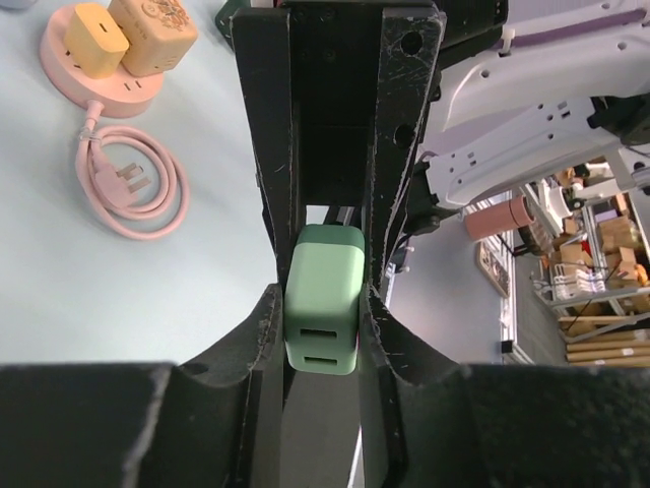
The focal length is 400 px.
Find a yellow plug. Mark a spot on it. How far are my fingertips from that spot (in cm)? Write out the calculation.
Where the fingertips would meet: pixel (323, 294), depth ≈ 14.9 cm
Yellow plug: pixel (95, 43), depth ≈ 32.3 cm
Forward = object depth − fingertip depth = 32.3 − 14.9 = 17.4 cm
Right of the fingertips ≈ -18.9 cm
Down from the fingertips ≈ -18.5 cm
Straight-line distance = √(forward² + right² + down²) = √(17.4² + (-18.9)² + (-18.5)²) = 31.7 cm
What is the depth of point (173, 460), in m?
0.042
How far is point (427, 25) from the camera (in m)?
0.132
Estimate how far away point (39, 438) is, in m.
0.031
